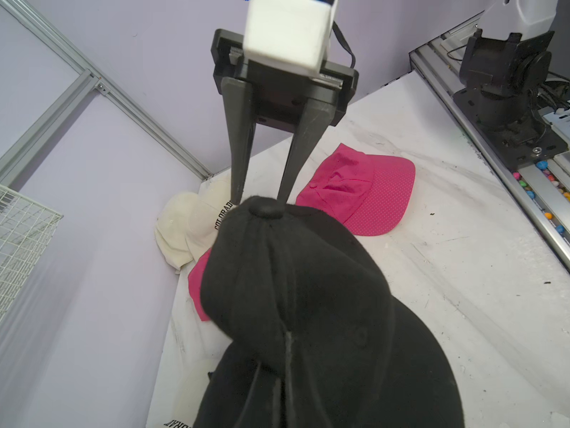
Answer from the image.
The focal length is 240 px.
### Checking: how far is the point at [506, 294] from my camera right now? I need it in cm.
30.3 centimeters.

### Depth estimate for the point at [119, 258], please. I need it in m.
0.556 meters.

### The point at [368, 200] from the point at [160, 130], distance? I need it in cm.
66.3 centimeters.

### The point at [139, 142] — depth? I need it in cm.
69.8 centimeters.

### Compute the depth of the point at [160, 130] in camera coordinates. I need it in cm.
75.0 centimeters.

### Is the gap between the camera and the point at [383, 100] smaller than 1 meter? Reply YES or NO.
YES.

